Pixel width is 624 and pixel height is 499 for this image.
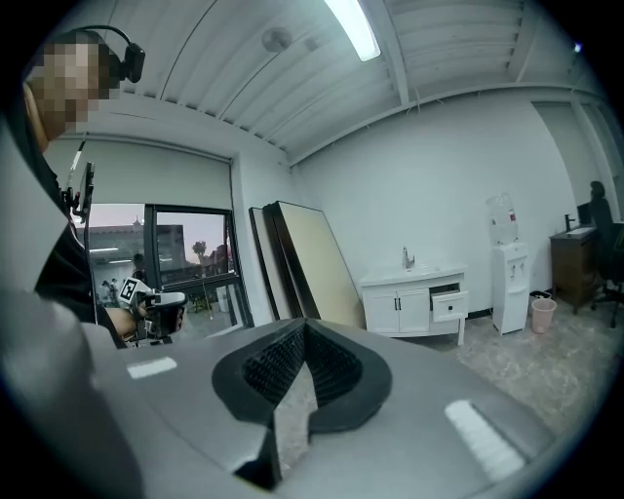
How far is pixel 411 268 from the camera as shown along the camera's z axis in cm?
153.7

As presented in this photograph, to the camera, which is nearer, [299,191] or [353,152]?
[353,152]

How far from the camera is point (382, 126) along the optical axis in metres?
1.590

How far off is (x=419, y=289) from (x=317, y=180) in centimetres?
206.5

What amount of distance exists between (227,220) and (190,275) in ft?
2.551

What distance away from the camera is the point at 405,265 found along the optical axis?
5.276ft

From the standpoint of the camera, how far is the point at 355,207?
1960mm

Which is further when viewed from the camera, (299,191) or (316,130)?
(299,191)

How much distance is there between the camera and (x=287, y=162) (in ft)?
7.676

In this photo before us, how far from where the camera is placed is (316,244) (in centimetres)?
171.4

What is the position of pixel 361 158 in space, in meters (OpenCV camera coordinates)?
(0.762, -1.277, 1.836)

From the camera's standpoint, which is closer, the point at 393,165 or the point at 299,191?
the point at 393,165

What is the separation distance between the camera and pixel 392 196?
1658mm

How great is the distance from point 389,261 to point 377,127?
1.905 m

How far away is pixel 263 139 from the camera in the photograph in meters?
1.883

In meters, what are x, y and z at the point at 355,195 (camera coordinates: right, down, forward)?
(0.670, -0.740, 1.945)

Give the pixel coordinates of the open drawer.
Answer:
[448,304]

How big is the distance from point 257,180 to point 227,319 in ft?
6.035
